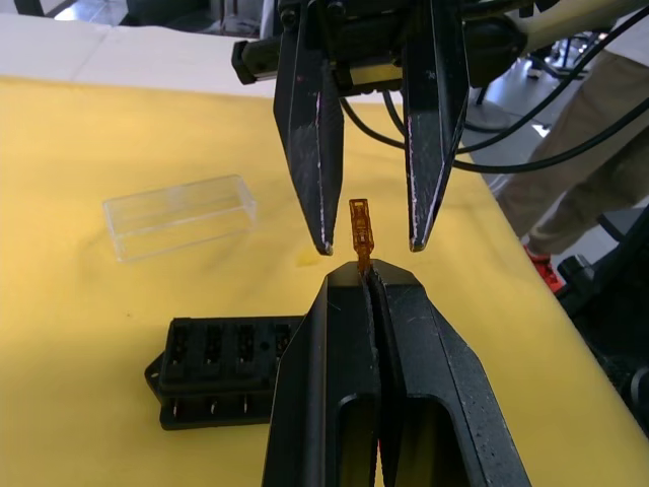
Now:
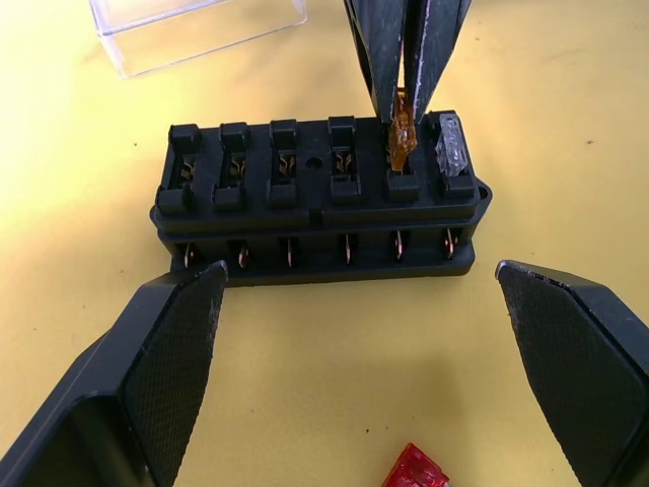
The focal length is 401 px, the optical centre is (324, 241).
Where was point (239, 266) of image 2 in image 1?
[211, 413]
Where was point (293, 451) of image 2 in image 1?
out of view
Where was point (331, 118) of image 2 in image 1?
[275, 317]
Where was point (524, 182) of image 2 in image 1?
hidden
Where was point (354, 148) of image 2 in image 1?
[288, 335]
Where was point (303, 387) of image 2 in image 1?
out of view
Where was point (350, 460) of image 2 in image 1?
out of view
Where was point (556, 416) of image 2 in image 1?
on the gripper
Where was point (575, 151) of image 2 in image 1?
hidden
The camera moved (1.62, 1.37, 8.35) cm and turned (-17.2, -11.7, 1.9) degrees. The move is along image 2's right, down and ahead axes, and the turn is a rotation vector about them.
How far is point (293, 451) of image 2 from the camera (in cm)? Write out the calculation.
Match in image 1: out of view, so can't triangulate
Estimated depth: about 11.3 cm
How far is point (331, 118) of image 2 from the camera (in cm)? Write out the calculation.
Match in image 1: (275, 317)
Lens distortion: small
Corrected for the turn = (275, 317) rotated by (17.2, 11.7, -1.9) degrees = (358, 195)
Parallax in y = 195 - 118 = 77 px
Pixels from centre = 195 - 241 = -46 px
Depth = (focal length * move down - pixels from centre * move ahead) / parallax = (401 * 1.37 - (-46) * 8.35) / 77 = (549.37 - (-384.1)) / 77 = 933.47 / 77 = 12.1 cm
